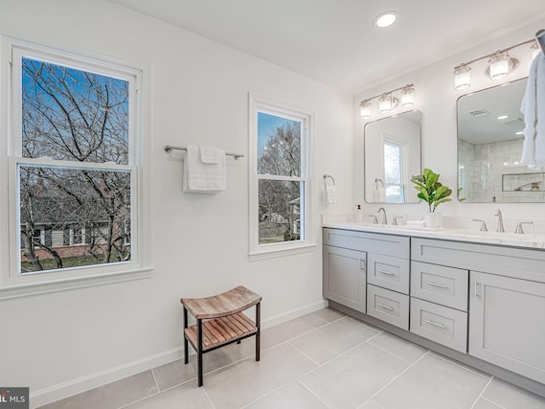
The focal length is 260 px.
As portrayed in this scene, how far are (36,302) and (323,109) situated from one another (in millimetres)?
2879

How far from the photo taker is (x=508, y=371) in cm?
169

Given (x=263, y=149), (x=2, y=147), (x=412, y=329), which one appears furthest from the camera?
(x=263, y=149)

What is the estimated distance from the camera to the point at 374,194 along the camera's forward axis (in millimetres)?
3012

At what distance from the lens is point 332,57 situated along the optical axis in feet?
7.96

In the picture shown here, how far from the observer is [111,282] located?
5.64 feet

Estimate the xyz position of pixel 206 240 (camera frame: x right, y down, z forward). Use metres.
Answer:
(-0.53, 0.29, 2.11)

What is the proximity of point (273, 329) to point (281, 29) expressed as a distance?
2.52 m

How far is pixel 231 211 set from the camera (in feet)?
7.37

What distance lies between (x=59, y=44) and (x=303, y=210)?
2.26 meters

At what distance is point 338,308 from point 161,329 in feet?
5.79

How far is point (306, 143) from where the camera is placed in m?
2.81

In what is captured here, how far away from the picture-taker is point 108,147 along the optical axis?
1.80 m

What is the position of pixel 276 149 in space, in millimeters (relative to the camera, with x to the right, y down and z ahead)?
(37, -551, 2659)

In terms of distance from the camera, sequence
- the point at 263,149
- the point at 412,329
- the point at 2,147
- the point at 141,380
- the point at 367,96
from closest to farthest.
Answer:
the point at 2,147
the point at 141,380
the point at 412,329
the point at 263,149
the point at 367,96

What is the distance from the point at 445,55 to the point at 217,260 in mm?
2697

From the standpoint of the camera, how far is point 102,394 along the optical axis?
1.61 metres

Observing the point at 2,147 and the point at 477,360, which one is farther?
the point at 477,360

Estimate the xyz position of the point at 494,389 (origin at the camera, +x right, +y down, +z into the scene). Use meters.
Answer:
(1.37, 1.14, 1.65)

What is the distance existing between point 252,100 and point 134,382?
2309 mm

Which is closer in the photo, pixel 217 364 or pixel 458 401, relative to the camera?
pixel 458 401

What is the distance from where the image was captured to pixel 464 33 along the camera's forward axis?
2.09 m

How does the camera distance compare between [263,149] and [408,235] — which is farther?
[263,149]
